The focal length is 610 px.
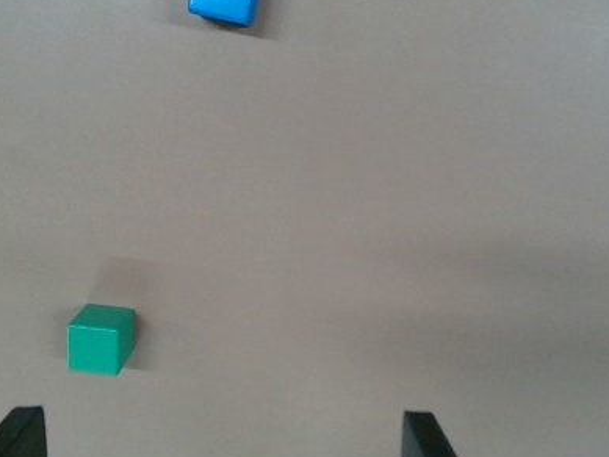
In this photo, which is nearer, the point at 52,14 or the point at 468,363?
the point at 52,14

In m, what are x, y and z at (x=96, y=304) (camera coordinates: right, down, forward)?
(-0.210, 0.076, 0.602)

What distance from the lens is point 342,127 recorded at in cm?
55.2

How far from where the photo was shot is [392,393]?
623 mm

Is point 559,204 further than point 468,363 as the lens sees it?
No

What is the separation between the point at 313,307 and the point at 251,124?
0.188 meters

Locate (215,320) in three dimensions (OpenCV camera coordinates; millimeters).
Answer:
(-89, 91, 605)

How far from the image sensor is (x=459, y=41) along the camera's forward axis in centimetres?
53.1

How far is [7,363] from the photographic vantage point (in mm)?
622

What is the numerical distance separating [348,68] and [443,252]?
19.5 centimetres

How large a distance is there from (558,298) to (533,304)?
0.078ft

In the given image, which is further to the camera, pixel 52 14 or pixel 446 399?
pixel 446 399

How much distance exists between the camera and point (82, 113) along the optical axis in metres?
0.551

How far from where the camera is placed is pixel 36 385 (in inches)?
24.72

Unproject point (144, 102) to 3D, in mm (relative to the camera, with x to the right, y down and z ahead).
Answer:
(-147, -116, 548)

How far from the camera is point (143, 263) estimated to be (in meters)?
0.590

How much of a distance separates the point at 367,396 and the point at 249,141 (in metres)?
0.284

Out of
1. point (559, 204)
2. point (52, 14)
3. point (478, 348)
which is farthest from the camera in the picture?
point (478, 348)

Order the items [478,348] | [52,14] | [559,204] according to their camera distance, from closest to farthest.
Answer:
[52,14], [559,204], [478,348]

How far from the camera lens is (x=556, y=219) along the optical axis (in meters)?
0.573

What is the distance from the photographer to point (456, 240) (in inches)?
22.80

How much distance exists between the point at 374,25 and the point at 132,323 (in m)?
0.366

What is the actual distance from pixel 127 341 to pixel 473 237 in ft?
1.141
